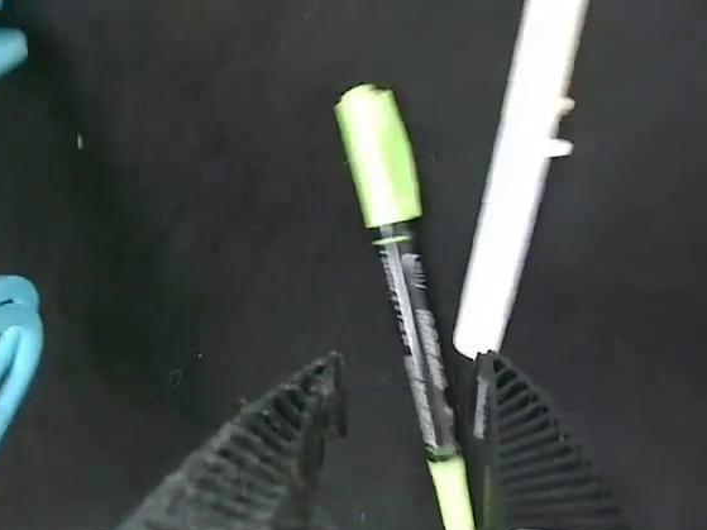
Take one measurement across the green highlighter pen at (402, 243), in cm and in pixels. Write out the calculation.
Physical size ≈ 14.0 cm
Endpoints: (361, 85), (470, 500)
Apparent size = √((470 − 361)² + (500 − 85)²) = 429 px
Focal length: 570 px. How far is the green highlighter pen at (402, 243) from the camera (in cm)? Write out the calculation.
Depth = focal length × physical size / apparent size = 570 × 14.0 / 429 = 18.6 cm
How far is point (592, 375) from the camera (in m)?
0.190
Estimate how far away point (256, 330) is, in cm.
19.3
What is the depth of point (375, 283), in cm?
19.0
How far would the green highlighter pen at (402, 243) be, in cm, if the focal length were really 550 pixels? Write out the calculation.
Depth = focal length × physical size / apparent size = 550 × 14.0 / 429 = 17.9 cm
